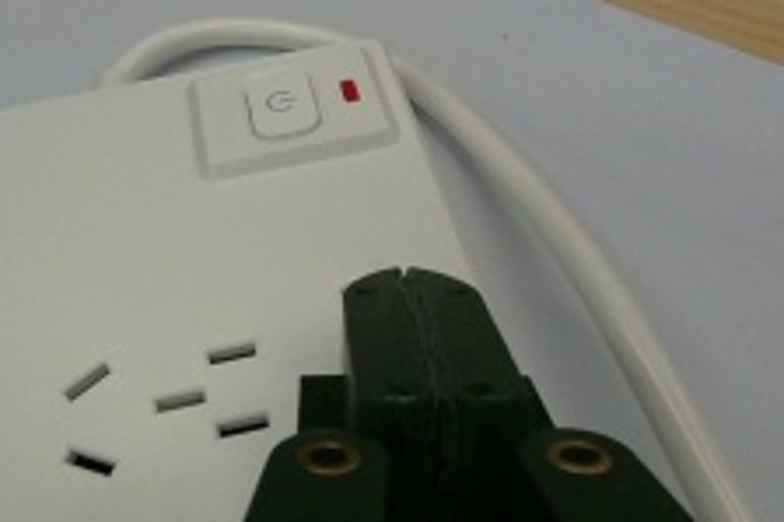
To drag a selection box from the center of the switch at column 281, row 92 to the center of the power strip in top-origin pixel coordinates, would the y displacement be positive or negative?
Positive
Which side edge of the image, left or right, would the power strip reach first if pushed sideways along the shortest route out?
Left
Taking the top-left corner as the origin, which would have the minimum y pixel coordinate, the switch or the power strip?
The switch
